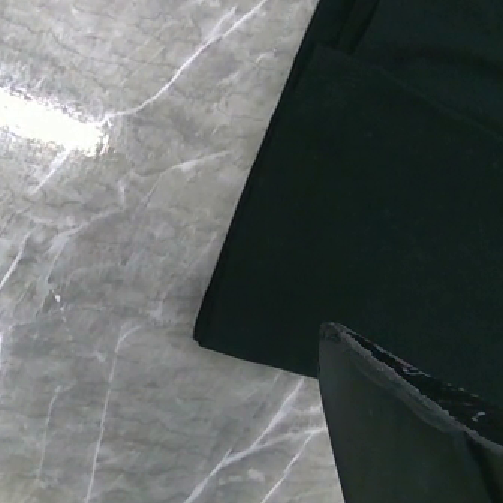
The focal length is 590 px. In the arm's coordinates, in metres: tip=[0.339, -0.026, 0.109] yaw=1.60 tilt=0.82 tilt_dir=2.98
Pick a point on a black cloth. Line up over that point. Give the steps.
Black cloth: pixel (448, 196)
Where the gripper would land: (110, 287)
Error right in the picture ≈ 0.152 m
Error up in the picture ≈ 0.041 m
Picture right, in the arm's axes = (cos(yaw), sin(yaw)) = (cos(1.60), sin(1.60)) = (-0.029, 1.000)
Picture up, in the arm's axes = (-sin(yaw), cos(yaw)) = (-1.000, -0.029)
Move = error right × picture right + error up × picture up = 0.152 × (-0.029, 1.000) + 0.041 × (-1.000, -0.029) = (-0.045, 0.151) m
Target = tip + move = (0.339, -0.026) + (-0.045, 0.151) = (0.294, 0.125) m
Length of the move = √((-0.045)² + 0.151²) = 0.158 m
Lined up before moving (within 0.02 m)? 0.158 ≥ 0.02, so no
